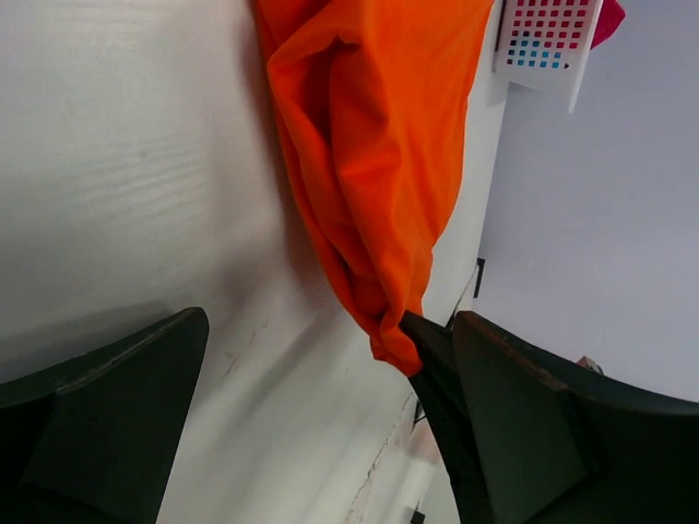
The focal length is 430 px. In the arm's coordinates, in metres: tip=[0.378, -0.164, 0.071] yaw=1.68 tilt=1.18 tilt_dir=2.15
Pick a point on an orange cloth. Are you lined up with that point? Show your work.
Orange cloth: at (372, 75)
Where the gripper would land if lowered vertically: (221, 289)
Offset right in the picture: about 0.031 m
Offset up in the picture: about 0.077 m
Picture right, in the arm's axes = (cos(yaw), sin(yaw)) = (cos(1.68), sin(1.68)) = (-0.109, 0.994)
Picture up, in the arm's axes = (-sin(yaw), cos(yaw)) = (-0.994, -0.109)
Move = offset right * picture right + offset up * picture up = 0.031 * (-0.109, 0.994) + 0.077 * (-0.994, -0.109) = (-0.080, 0.022) m
Target = tip + move = (0.378, -0.164) + (-0.080, 0.022) = (0.298, -0.142) m
Length of the move = sqrt((-0.080)^2 + 0.022^2) = 0.083 m
Lined up (within 0.02 m)? 0.083 >= 0.02, so no
